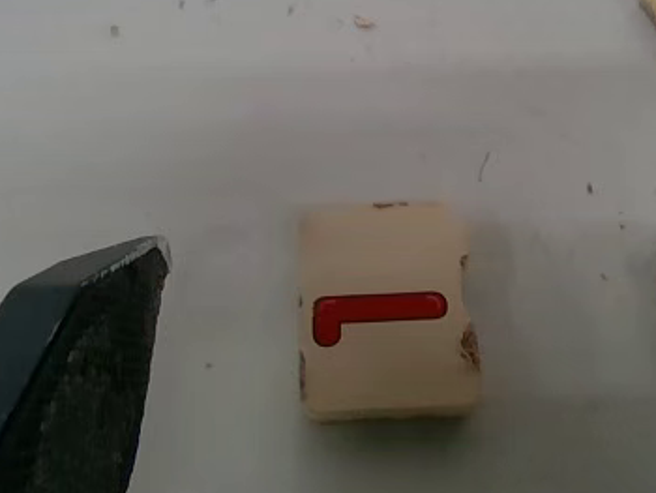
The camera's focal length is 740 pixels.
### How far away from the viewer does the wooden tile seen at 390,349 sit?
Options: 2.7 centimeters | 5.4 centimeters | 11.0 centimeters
11.0 centimeters

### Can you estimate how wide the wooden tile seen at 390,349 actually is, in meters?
0.025 meters

